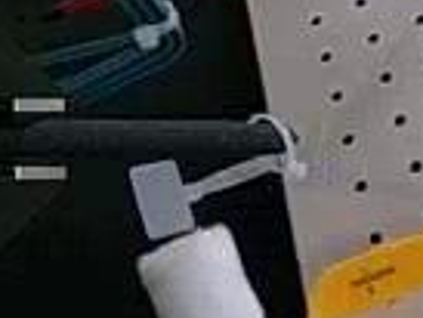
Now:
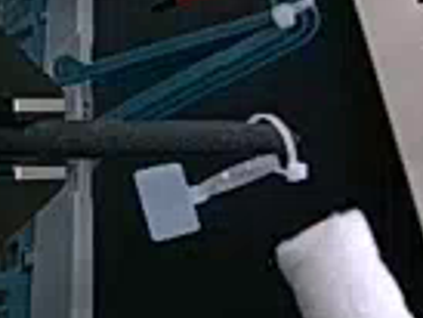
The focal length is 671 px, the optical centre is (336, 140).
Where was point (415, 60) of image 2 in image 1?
[304, 81]
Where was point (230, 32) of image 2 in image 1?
[96, 50]
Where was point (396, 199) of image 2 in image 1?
[276, 217]
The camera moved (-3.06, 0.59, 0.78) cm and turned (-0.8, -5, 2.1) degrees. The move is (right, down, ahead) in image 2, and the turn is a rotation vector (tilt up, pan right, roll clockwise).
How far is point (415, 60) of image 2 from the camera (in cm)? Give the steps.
Same point in image 1: (304, 81)
Lens distortion: small
With the camera's turn undone = (304, 81) rotated by (0.8, 5, -2.1) degrees = (360, 72)
Shift in x = 360 − 415 = -55 px
Pixels from centre = 360 − 336 = 24 px
Depth = (focal length × move right − pixels from centre × move ahead) ÷ shift = (671 × (-3.06) − 24 × 0.78) ÷ (-55) = (-2053.26 − 18.72) ÷ (-55) = -2071.98 ÷ (-55) = 37.7 cm
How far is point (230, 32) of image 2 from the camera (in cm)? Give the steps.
Same point in image 1: (96, 50)
Lens distortion: small
With the camera's turn undone = (96, 50) rotated by (0.8, 5, -2.1) degrees = (157, 51)
Shift in x = 157 − 230 = -73 px
Pixels from centre = 157 − 336 = -179 px
Depth = (focal length × move right − pixels from centre × move ahead) ÷ shift = (671 × (-3.06) − (-179) × 0.78) ÷ (-73) = (-2053.26 − (-139.62)) ÷ (-73) = -1913.64 ÷ (-73) = 26.2 cm
